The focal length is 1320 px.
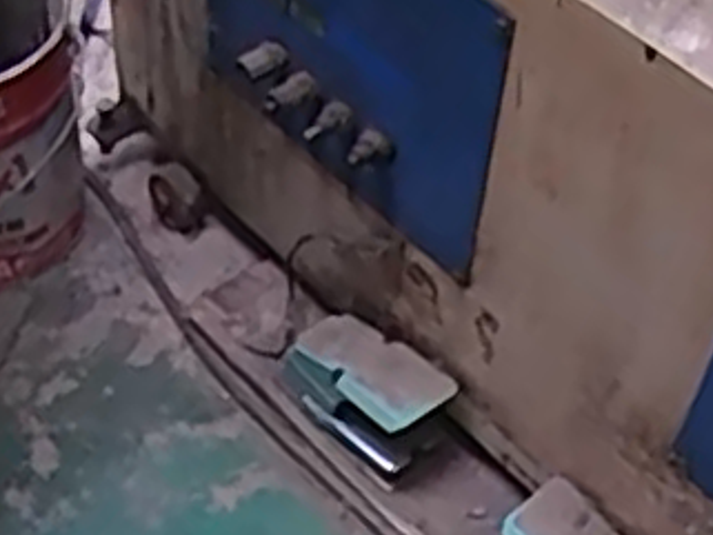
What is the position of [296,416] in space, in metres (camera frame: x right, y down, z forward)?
(-0.069, 0.171, 1.524)

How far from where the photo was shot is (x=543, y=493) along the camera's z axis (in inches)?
52.64

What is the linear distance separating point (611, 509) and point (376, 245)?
1.196ft

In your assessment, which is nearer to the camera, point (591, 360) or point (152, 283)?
point (591, 360)

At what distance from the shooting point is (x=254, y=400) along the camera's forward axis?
1.557m

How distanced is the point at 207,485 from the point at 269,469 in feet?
0.238

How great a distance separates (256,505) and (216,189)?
1.384 ft

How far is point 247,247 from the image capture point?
172.2cm

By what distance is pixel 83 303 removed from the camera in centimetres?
166.0

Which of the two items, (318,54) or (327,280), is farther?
(327,280)

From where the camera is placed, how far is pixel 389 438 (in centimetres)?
143.6

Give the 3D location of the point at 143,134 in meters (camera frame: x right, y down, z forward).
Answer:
(-0.293, -0.183, 1.810)

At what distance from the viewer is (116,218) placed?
68.78 inches

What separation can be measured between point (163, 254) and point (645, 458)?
0.741 m

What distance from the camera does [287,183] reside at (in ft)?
5.000

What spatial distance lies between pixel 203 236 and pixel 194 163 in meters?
0.105

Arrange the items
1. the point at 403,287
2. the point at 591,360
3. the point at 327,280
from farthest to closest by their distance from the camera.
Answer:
1. the point at 327,280
2. the point at 403,287
3. the point at 591,360

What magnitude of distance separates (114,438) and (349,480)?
278 millimetres

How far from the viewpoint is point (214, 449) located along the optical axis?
152.1 centimetres

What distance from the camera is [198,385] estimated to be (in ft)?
5.180

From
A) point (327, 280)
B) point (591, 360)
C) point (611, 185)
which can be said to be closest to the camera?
point (611, 185)

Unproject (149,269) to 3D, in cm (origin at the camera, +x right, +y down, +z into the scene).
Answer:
(-26.5, 0.3, 169.3)
